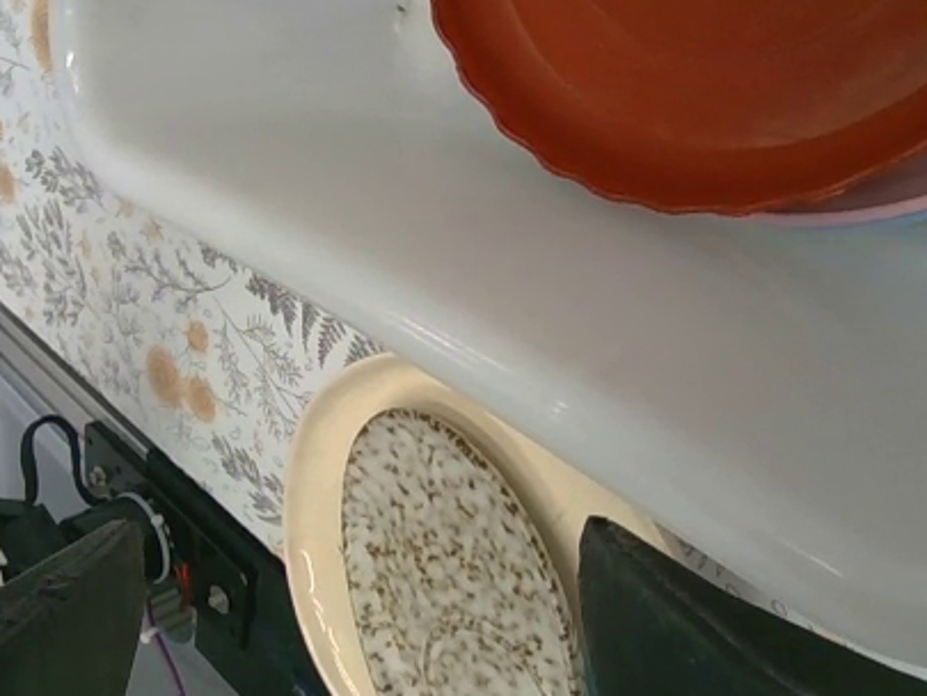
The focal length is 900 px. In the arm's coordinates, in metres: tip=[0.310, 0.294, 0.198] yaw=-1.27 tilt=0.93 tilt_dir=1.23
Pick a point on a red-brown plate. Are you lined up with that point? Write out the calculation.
Red-brown plate: at (701, 37)
Where the gripper would land if lowered vertically: (552, 455)
Error right in the picture ≈ -0.025 m (measured parallel to the ground, though from here the point appears right of the landing spot)
Error up in the picture ≈ 0.081 m
Picture right, in the arm's axes = (cos(yaw), sin(yaw)) = (cos(-1.27), sin(-1.27)) = (0.296, -0.955)
Picture up, in the arm's axes = (-sin(yaw), cos(yaw)) = (0.955, 0.296)
Move = error right × picture right + error up × picture up = -0.025 × (0.296, -0.955) + 0.081 × (0.955, 0.296) = (0.070, 0.048) m
Target = tip + move = (0.310, 0.294) + (0.070, 0.048) = (0.380, 0.342) m
Distance to move = √(0.070² + 0.048²) = 0.085 m
Lined up (within 0.02 m)? 0.085 ≥ 0.02, so no
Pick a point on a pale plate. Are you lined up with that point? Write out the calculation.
Pale plate: at (559, 495)
Where the gripper would land if lowered vertically: (552, 455)
Error right in the picture ≈ -0.054 m
Error up in the picture ≈ -0.055 m
Picture right, in the arm's axes = (cos(yaw), sin(yaw)) = (cos(-1.27), sin(-1.27)) = (0.296, -0.955)
Picture up, in the arm's axes = (-sin(yaw), cos(yaw)) = (0.955, 0.296)
Move = error right × picture right + error up × picture up = -0.054 × (0.296, -0.955) + (-0.055) × (0.955, 0.296) = (-0.069, 0.035) m
Target = tip + move = (0.310, 0.294) + (-0.069, 0.035) = (0.241, 0.329) m
Distance to move = √((-0.069)² + 0.035²) = 0.077 m
Lined up (within 0.02 m)? 0.077 ≥ 0.02, so no
